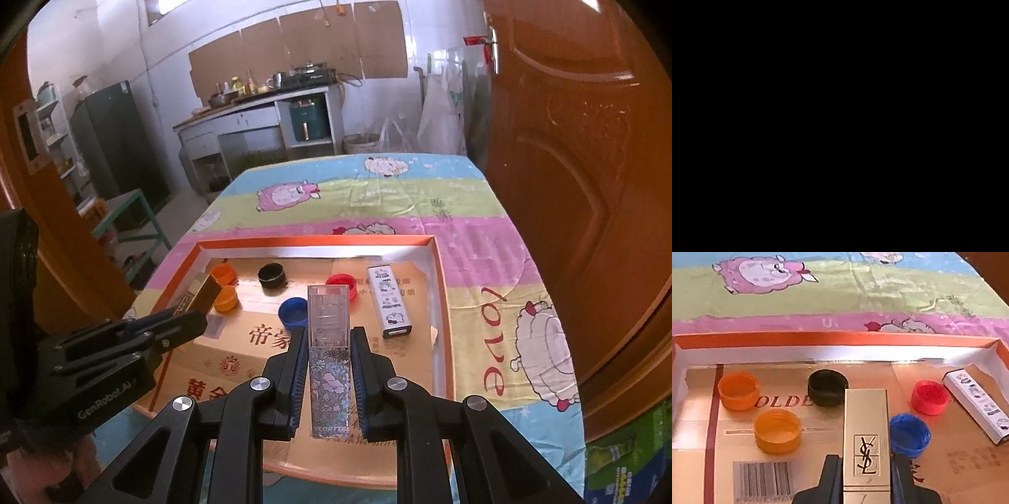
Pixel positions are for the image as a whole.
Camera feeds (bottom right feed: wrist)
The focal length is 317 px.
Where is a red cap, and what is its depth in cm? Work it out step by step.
Pixel: (929, 397)
Edges: (911, 393), (947, 405)
Span in pixels = sqrt((947 - 911)^2 + (405 - 393)^2) = 38 px
Physical span ≈ 3.1 cm
Depth = focal length * physical span / span in pixels = 317 * 3.1 / 38 = 25.9 cm
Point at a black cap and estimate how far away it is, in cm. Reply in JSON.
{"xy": [827, 387], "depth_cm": 23.3}
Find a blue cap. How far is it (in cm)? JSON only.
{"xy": [910, 434], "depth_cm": 21.5}
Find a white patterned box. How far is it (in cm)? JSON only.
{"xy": [978, 398], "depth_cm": 25.5}
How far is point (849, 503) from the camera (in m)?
0.10
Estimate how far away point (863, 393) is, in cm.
13.2
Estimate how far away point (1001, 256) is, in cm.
75.9
